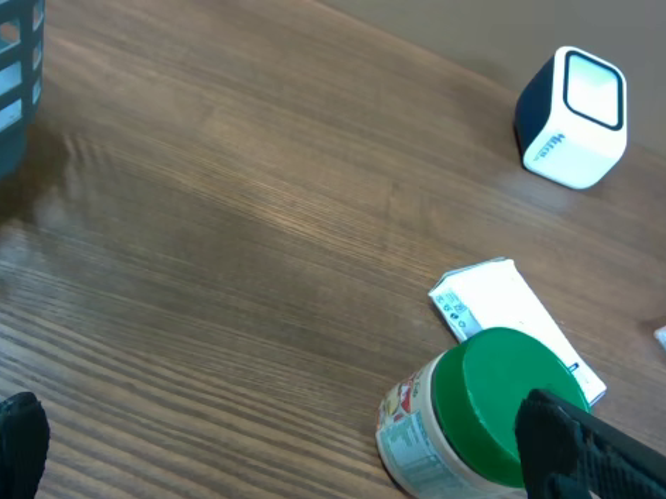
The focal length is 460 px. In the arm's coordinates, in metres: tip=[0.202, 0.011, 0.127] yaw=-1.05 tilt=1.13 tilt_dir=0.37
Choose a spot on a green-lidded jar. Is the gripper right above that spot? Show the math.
Green-lidded jar: at (447, 410)
Going straight down, the gripper lands: below the image
Error right in the image ≈ 0.097 m
Error up in the image ≈ 0.034 m
Image right, in the arm's axes = (cos(yaw), sin(yaw)) = (cos(-1.05), sin(-1.05)) = (0.498, -0.867)
Image up, in the arm's axes = (-sin(yaw), cos(yaw)) = (0.867, 0.498)
Move = error right · image right + error up · image up = 0.097 · (0.498, -0.867) + 0.034 · (0.867, 0.498) = (0.078, -0.067) m
Goal = tip + move = (0.202, 0.011) + (0.078, -0.067) = (0.280, -0.056) m
Length of the move = √(0.078² + (-0.067)²) = 0.103 m
Lined up (within 0.02 m)? 0.103 ≥ 0.02, so no
